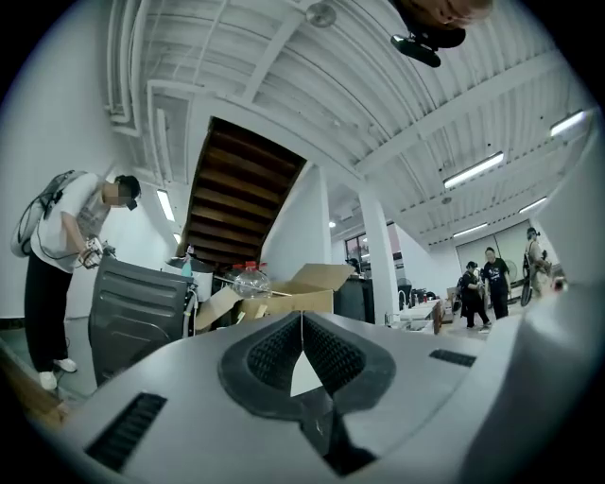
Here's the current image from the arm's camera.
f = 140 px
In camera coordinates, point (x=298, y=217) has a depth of 1.89 meters.
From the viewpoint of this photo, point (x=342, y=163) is 1.69 meters away.
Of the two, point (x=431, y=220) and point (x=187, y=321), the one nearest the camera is point (x=187, y=321).
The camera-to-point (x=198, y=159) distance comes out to 1.32 meters.
